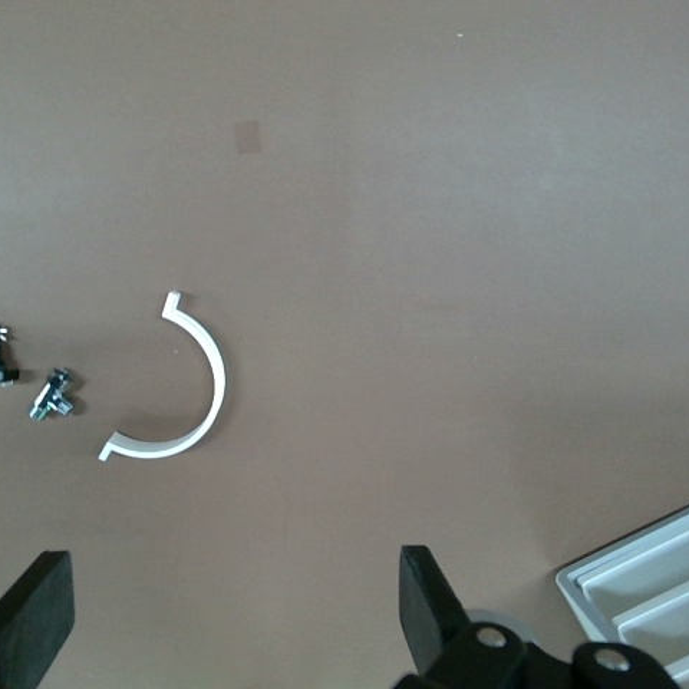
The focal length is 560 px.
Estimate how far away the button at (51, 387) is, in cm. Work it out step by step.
Physical span ~ 4.4 cm
Endpoints: (51, 371), (51, 412)
Span in the image = 412 - 371 = 41 px
Depth = focal length * physical span / span in the image = 560 * 4.4 / 41 = 60.1 cm
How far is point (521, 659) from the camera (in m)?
0.099
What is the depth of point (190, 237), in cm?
55.5
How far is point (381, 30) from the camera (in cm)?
51.0
